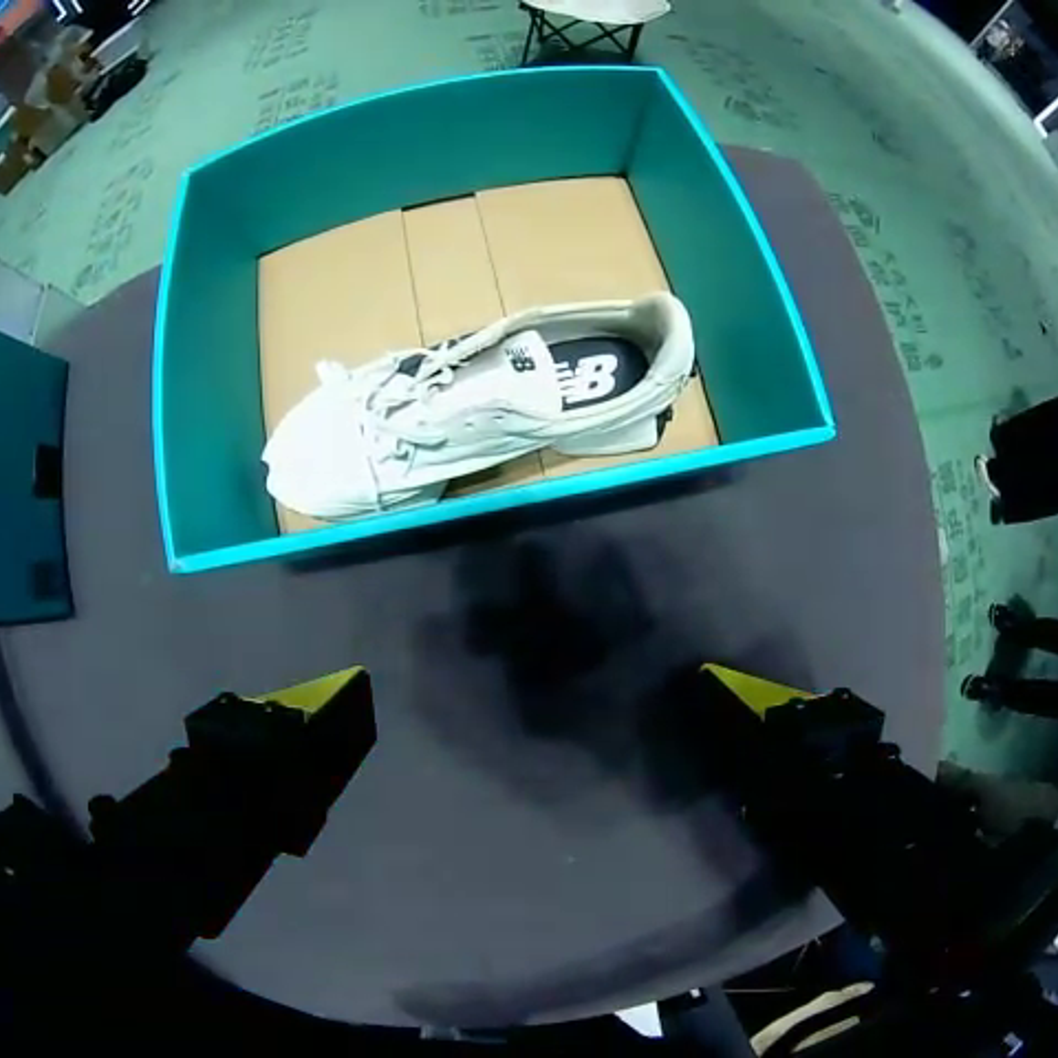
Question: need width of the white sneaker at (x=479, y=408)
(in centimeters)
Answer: 7.5

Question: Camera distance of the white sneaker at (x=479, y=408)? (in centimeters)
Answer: 23.0

